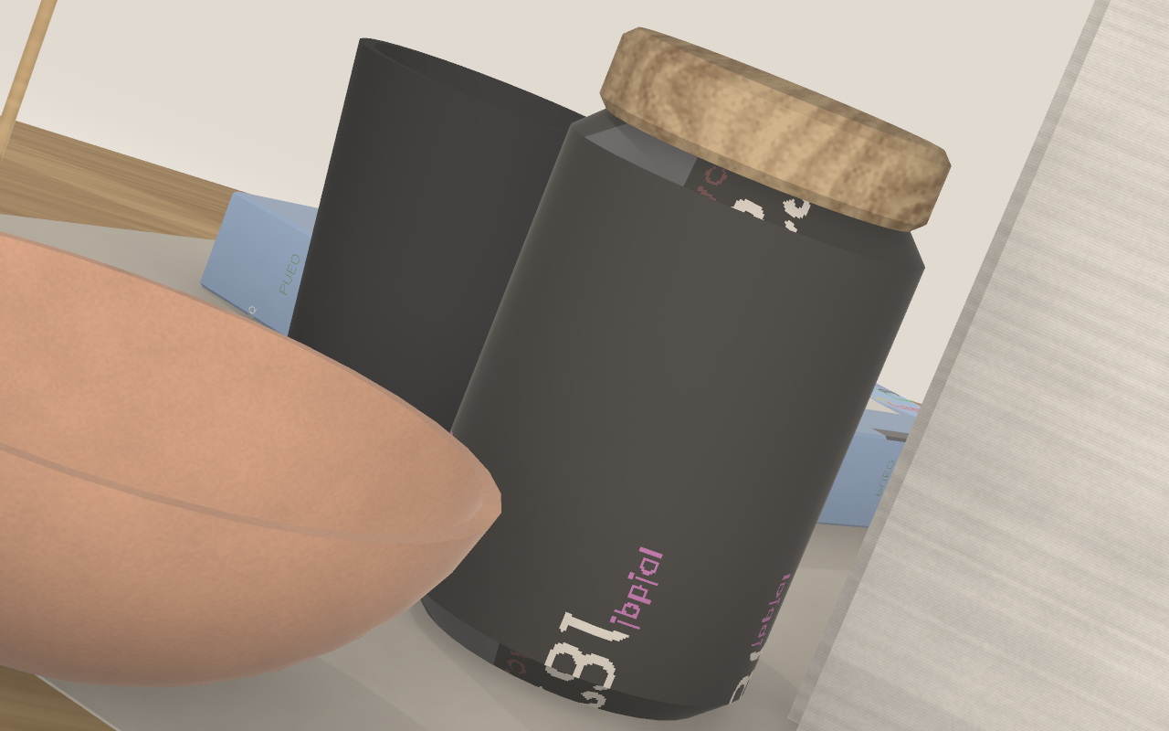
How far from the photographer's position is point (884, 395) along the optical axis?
70.5cm

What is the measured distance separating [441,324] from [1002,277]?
0.12 m

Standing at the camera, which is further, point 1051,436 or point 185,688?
point 1051,436

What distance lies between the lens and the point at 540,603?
1.336 ft

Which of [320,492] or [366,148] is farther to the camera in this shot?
[366,148]

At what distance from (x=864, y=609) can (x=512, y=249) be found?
0.354 ft

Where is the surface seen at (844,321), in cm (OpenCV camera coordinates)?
(4.3, -0.7, 40.4)

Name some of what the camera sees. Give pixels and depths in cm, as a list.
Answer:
- jar [680,376]: 39.9 cm

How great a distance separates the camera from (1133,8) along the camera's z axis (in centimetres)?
42.2

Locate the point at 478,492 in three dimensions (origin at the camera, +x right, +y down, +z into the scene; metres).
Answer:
(-0.016, 0.019, 0.366)

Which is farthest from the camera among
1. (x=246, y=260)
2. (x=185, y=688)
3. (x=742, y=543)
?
(x=246, y=260)

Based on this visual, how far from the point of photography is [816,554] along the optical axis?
1.955ft

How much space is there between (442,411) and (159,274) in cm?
13.7

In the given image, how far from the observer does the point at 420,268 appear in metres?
0.49

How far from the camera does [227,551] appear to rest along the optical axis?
30.5 centimetres

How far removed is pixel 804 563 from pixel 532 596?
185 mm

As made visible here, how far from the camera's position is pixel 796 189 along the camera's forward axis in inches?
15.60

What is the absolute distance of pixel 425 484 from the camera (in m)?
0.38
